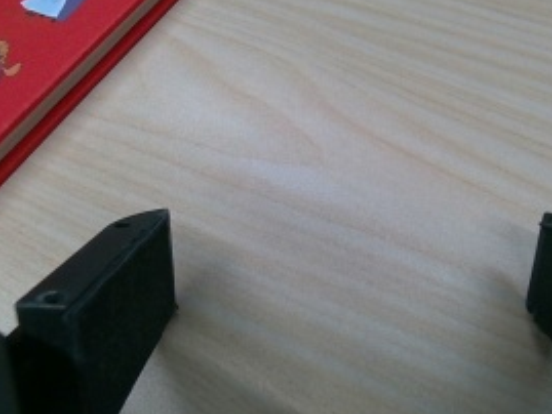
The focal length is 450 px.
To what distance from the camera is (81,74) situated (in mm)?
132

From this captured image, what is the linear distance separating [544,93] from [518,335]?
0.07 metres

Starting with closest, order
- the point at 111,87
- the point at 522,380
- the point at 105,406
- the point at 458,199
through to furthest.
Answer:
the point at 105,406 < the point at 522,380 < the point at 458,199 < the point at 111,87

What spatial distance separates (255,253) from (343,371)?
0.03 meters

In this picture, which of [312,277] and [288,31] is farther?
[288,31]

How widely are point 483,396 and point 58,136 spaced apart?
0.412 ft

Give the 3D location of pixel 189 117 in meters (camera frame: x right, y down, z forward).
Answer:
(-0.024, -0.026, 0.129)

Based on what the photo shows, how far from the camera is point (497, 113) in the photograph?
0.406 ft

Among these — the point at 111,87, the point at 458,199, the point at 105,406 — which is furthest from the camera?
the point at 111,87

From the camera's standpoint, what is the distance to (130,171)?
12.2cm

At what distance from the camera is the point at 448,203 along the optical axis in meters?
0.11

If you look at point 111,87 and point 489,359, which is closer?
point 489,359

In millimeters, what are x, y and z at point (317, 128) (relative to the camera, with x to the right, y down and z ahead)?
(12, -22, 125)

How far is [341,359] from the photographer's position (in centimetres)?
9.5

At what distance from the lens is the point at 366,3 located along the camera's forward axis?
0.15 metres

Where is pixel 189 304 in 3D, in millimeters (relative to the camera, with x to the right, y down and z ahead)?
(-19, 22, 103)

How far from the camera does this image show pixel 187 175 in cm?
12.0

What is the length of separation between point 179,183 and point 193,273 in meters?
0.03

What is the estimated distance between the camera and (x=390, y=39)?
5.53 inches

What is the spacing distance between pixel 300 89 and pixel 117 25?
0.06 m

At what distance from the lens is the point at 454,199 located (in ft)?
0.36

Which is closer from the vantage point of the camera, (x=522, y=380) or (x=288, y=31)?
(x=522, y=380)

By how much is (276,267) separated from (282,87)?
5.7cm
